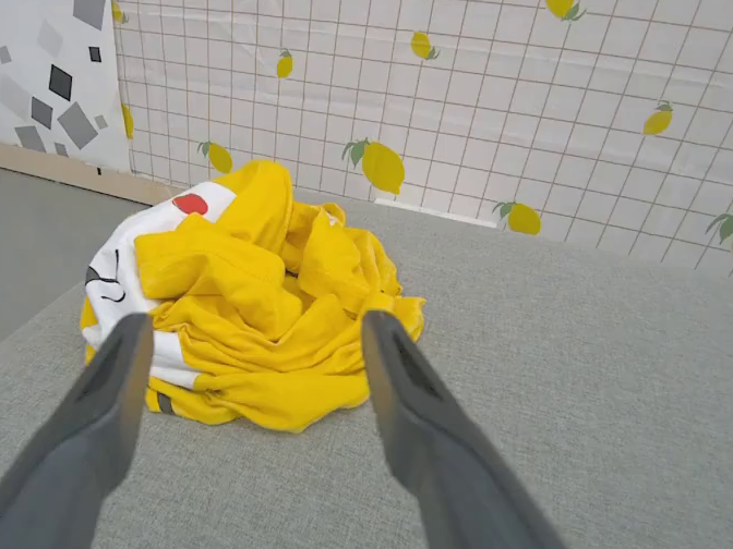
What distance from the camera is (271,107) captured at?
40.01 inches

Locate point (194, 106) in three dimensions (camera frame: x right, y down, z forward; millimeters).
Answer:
(-345, -347, 1050)

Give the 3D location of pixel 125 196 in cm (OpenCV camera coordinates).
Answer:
(-57.7, -19.5, 121.4)

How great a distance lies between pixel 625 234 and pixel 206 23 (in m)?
0.817

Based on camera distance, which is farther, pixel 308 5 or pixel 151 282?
pixel 308 5

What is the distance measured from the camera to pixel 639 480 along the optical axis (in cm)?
27.7

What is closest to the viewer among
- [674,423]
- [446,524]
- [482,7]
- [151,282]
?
[446,524]

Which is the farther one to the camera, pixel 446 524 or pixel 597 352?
pixel 597 352

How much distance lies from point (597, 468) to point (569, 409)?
0.123 feet

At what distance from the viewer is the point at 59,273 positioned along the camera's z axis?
3.129 ft

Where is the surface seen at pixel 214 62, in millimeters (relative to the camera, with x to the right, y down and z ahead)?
(-286, -409, 994)

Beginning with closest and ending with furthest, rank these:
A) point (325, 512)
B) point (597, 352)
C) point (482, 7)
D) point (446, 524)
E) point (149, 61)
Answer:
1. point (446, 524)
2. point (325, 512)
3. point (597, 352)
4. point (482, 7)
5. point (149, 61)

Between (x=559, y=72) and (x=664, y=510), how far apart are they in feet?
2.514

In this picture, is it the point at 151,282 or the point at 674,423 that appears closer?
the point at 151,282

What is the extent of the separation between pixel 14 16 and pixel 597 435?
4.300 ft

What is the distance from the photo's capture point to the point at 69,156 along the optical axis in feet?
3.900

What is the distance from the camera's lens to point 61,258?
100.0 centimetres

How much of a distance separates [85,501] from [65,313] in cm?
32.6

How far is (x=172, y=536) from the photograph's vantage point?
8.45 inches

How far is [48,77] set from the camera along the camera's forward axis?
1091 millimetres

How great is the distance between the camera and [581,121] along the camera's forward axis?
924mm

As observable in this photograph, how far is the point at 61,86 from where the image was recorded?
1.095 metres

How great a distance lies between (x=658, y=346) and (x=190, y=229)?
29.5 cm
